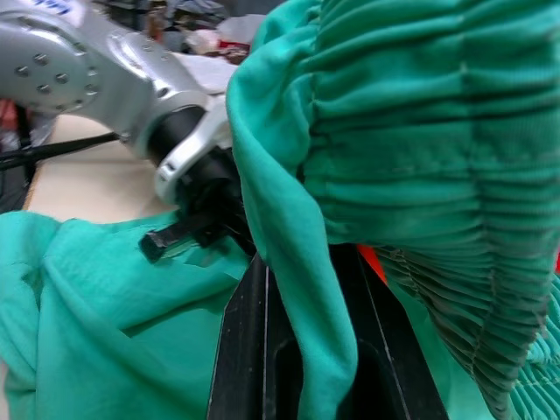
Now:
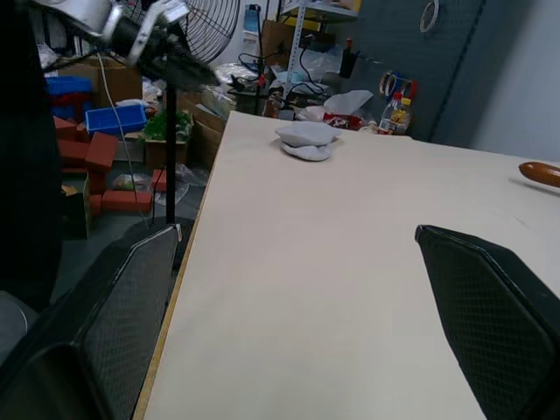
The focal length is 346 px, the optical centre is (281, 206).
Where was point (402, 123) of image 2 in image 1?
hidden
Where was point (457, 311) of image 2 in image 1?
on the gripper
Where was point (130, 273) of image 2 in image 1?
on the gripper
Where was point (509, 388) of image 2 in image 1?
on the gripper
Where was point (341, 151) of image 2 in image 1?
hidden
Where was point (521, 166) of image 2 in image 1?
hidden
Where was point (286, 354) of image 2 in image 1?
out of view
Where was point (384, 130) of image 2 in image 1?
hidden
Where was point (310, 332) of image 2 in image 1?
out of view
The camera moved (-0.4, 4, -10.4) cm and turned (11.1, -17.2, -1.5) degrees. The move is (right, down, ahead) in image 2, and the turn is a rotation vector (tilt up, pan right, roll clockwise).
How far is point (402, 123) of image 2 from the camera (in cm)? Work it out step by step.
Match in image 1: hidden, so can't triangulate
Depth ≈ 113.8 cm
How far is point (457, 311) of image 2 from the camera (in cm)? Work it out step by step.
Match in image 1: it moves with the camera, so can't triangulate
Depth ≈ 8.2 cm
